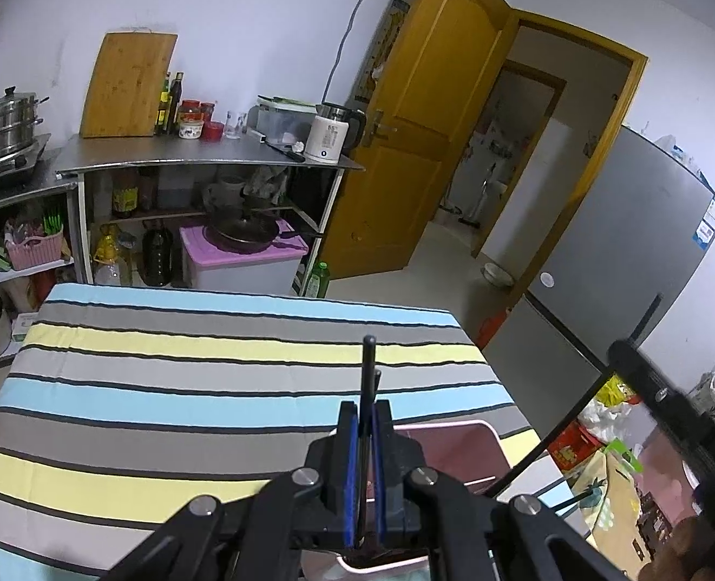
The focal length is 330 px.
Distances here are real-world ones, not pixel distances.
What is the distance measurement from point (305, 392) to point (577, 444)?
1374 millimetres

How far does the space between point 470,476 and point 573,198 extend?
5.161 feet

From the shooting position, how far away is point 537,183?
8.333 feet

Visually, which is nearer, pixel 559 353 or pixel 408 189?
pixel 559 353

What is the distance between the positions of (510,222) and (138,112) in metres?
2.923

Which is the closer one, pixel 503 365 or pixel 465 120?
pixel 503 365

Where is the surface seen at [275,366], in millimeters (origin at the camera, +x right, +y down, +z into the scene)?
(-103, 95, 403)

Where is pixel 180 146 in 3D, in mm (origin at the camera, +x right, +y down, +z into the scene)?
(-624, -527, 986)

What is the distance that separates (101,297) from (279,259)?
1001 mm

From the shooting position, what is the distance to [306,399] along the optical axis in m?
0.375

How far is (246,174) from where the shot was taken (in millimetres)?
1424

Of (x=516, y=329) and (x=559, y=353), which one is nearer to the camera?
(x=559, y=353)

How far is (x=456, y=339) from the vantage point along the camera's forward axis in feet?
1.973

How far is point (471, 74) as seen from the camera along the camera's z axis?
1474 mm

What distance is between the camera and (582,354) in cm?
99.7

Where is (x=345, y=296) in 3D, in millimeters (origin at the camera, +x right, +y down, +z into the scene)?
(-69, 33, 1840)

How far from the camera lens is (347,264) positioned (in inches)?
75.47

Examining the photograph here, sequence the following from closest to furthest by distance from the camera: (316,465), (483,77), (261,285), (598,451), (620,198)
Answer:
(316,465)
(620,198)
(598,451)
(261,285)
(483,77)

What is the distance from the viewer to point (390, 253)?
7.016 feet

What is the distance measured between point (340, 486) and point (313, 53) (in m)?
1.717

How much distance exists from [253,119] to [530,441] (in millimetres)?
1551

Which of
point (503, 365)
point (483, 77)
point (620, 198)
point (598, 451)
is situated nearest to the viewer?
point (620, 198)

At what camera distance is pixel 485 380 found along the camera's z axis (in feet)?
1.684
